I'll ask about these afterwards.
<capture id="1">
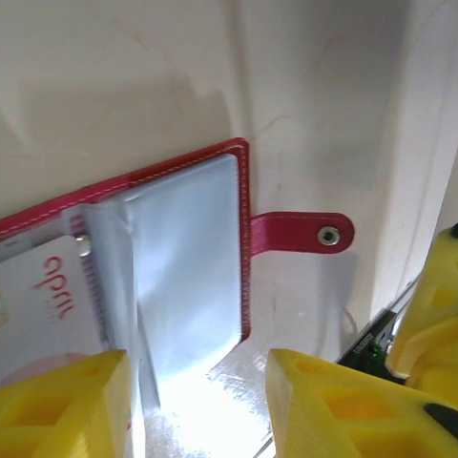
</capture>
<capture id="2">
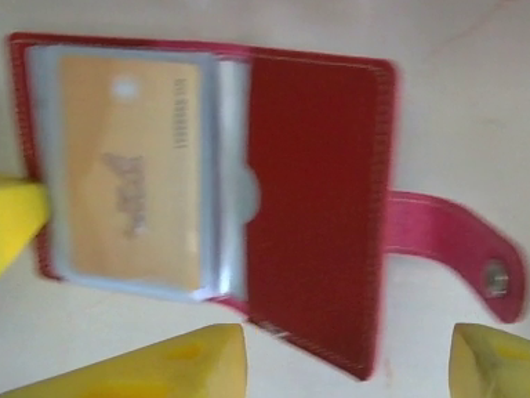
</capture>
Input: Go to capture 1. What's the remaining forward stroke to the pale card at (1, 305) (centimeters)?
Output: 0.6
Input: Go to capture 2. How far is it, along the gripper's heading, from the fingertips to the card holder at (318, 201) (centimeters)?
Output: 8.5
